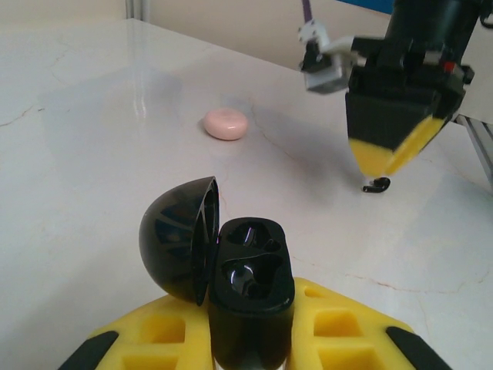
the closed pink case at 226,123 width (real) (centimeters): 5.0
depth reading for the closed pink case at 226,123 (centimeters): 32.3
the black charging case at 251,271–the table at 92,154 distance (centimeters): 24.1
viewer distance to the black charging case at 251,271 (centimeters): 7.9
